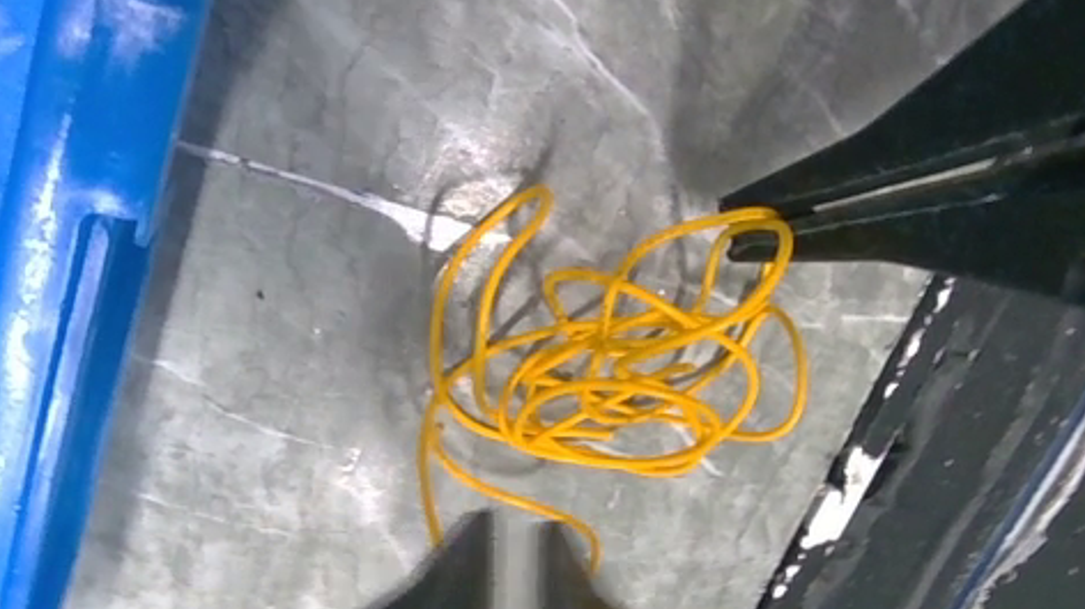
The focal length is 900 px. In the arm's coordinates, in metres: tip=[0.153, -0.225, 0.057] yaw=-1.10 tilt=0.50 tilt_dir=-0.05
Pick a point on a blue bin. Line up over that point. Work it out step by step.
Blue bin: at (10, 14)
Going straight down, the gripper lands at: (465, 413)
Offset right in the picture ≈ -0.069 m
Offset up in the picture ≈ 0.078 m
Picture right, in the arm's axes = (cos(yaw), sin(yaw)) = (cos(-1.10), sin(-1.10)) = (0.454, -0.891)
Picture up, in the arm's axes = (-sin(yaw), cos(yaw)) = (0.891, 0.454)
Move = offset right × picture right + offset up × picture up = -0.069 × (0.454, -0.891) + 0.078 × (0.891, 0.454) = (0.038, 0.097) m
Goal = tip + move = (0.153, -0.225) + (0.038, 0.097) = (0.191, -0.128) m
Length of the move = √(0.038² + 0.097²) = 0.104 m
Already lined up (within 0.02 m)? 0.104 ≥ 0.02, so no
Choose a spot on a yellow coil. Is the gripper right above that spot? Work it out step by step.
Yellow coil: at (591, 378)
Going straight down, the gripper lands at: (465, 413)
Offset right in the picture ≈ 0.025 m
Offset up in the picture ≈ 0.010 m
Picture right, in the arm's axes = (cos(yaw), sin(yaw)) = (cos(-1.10), sin(-1.10)) = (0.454, -0.891)
Picture up, in the arm's axes = (-sin(yaw), cos(yaw)) = (0.891, 0.454)
Move = offset right × picture right + offset up × picture up = 0.025 × (0.454, -0.891) + 0.010 × (0.891, 0.454) = (0.020, -0.018) m
Goal = tip + move = (0.153, -0.225) + (0.020, -0.018) = (0.173, -0.243) m
Length of the move = √(0.020² + (-0.018)²) = 0.027 m
Lined up (within 0.02 m)? 0.027 ≥ 0.02, so no
